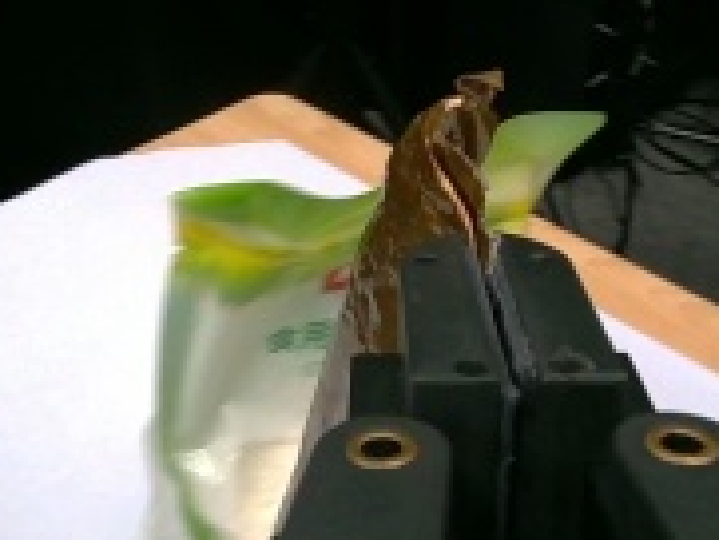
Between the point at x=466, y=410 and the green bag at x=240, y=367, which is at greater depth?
the green bag at x=240, y=367

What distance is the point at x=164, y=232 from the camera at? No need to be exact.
532 mm

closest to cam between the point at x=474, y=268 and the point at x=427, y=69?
the point at x=474, y=268

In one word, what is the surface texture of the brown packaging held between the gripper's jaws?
Wrinkled

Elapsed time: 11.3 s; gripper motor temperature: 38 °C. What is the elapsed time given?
11.3 s

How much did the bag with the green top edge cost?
Can't tell from the photo.

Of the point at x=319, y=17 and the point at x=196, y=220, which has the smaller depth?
the point at x=196, y=220

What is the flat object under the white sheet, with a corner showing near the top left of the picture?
It is a light wooden board or tabletop.

